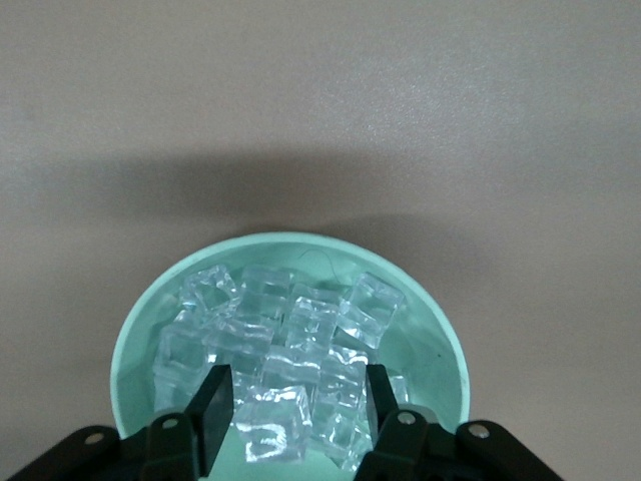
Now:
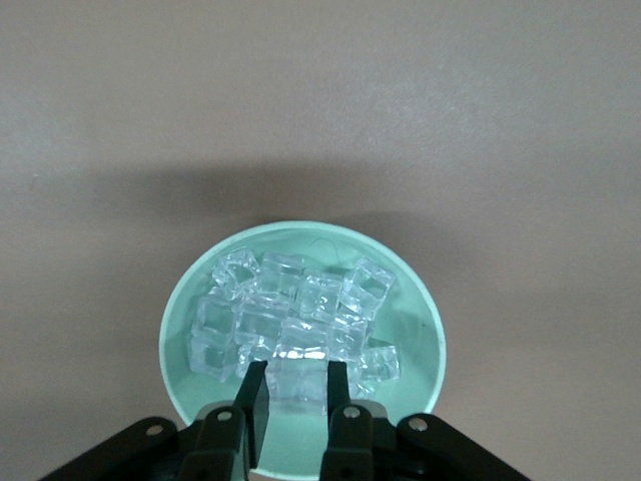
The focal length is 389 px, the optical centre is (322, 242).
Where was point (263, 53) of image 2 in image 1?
[237, 23]
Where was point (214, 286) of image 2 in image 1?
[183, 309]
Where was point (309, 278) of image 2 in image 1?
[299, 300]
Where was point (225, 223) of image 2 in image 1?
[198, 232]
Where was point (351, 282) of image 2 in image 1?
[348, 303]
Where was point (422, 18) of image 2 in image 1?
out of view
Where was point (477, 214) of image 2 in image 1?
[501, 216]
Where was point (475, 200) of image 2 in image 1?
[498, 199]
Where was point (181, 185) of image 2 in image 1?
[144, 187]
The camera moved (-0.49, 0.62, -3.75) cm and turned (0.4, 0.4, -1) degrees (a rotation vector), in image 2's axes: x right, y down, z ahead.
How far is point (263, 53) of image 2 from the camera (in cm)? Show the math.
Match in image 1: (237, 23)
Lens distortion: small
With the camera's turn undone = (237, 23) rotated by (-0.4, -0.4, 1) degrees = (238, 25)
Parallax in y = 25 - 53 = -28 px
Pixels from centre = 25 - 242 = -217 px
Depth = (focal length * move down - pixels from centre * move ahead) / parallax = (389 * 0.62 - (-217) * (-3.75)) / (-28) = (241.18 - 813.75) / (-28) = -572.57 / (-28) = 20.4 cm
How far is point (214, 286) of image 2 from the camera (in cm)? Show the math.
Match in image 1: (183, 309)
Lens distortion: small
With the camera's turn undone = (183, 309) rotated by (-0.4, -0.4, 1) degrees = (179, 310)
Parallax in x = 179 - 214 = -35 px
Pixels from centre = 179 - 322 = -143 px
Depth = (focal length * move right - pixels from centre * move ahead) / parallax = (389 * (-0.49) - (-143) * (-3.75)) / (-35) = (-190.61 - 536.25) / (-35) = -726.86 / (-35) = 20.8 cm
